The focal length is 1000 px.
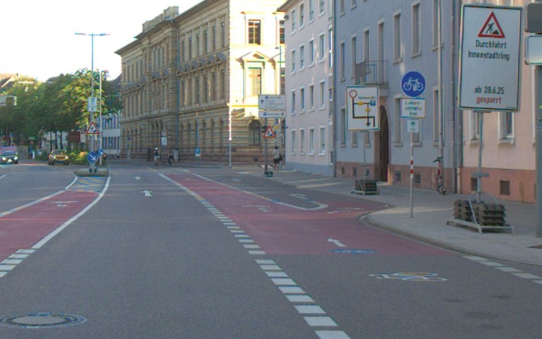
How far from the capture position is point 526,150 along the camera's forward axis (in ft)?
95.8

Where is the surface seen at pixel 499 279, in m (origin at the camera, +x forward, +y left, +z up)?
(12.35, -2.75, -1.26)

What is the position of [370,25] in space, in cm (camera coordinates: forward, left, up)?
(4812, -477, 658)

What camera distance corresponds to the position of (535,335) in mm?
8560

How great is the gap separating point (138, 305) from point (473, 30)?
40.7ft

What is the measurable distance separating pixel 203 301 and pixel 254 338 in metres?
2.11

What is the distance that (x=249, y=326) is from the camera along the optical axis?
8.69 metres

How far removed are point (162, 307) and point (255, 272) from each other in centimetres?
306

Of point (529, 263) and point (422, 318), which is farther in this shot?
point (529, 263)

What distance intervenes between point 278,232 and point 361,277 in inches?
266

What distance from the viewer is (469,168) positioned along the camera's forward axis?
3414 cm

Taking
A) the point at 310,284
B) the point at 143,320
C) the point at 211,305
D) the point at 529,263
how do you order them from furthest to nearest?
the point at 529,263 > the point at 310,284 > the point at 211,305 > the point at 143,320

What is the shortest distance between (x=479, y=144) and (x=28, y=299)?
82.6ft

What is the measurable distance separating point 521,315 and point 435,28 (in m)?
29.1

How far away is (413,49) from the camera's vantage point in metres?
40.8

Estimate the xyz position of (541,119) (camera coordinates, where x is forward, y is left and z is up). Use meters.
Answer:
(28.43, -7.51, 1.34)

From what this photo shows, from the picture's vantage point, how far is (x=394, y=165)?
43990 millimetres

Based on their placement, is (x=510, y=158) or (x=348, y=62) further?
(x=348, y=62)

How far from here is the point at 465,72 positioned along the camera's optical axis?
66.4 ft

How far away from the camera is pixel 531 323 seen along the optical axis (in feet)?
29.9

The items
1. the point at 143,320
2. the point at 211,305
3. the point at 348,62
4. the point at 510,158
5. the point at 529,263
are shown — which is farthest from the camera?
the point at 348,62

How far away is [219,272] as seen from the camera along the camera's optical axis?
12.7m

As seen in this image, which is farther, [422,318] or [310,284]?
[310,284]
